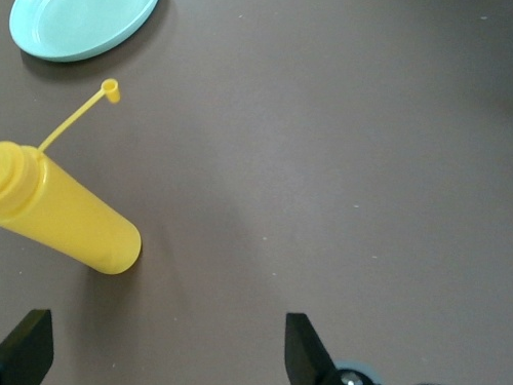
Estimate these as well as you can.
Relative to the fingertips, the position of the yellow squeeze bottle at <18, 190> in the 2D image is higher.
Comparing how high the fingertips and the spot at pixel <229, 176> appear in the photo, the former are lower.
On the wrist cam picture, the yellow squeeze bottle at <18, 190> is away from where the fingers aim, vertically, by 48 millimetres up.
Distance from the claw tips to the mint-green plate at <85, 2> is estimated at 444 millimetres.
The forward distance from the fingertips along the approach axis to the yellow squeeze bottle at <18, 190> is 45 millimetres.
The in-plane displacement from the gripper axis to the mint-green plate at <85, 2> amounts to 125 millimetres left and 235 millimetres up.
